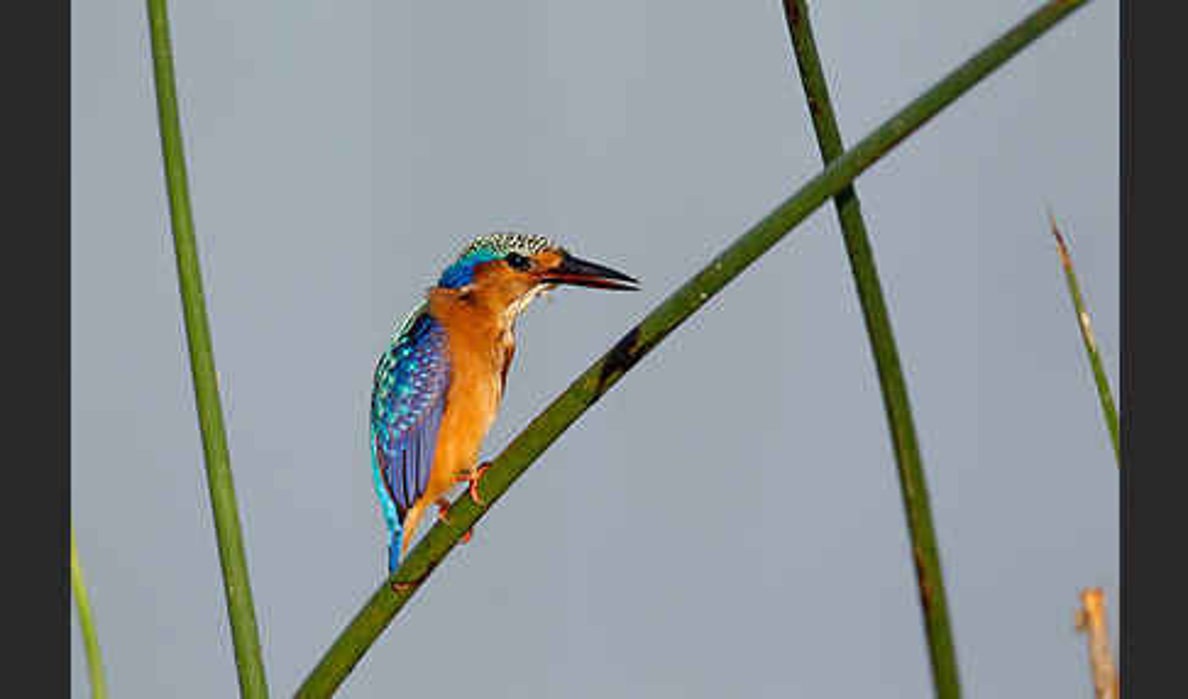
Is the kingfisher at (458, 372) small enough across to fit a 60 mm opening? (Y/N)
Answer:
Y
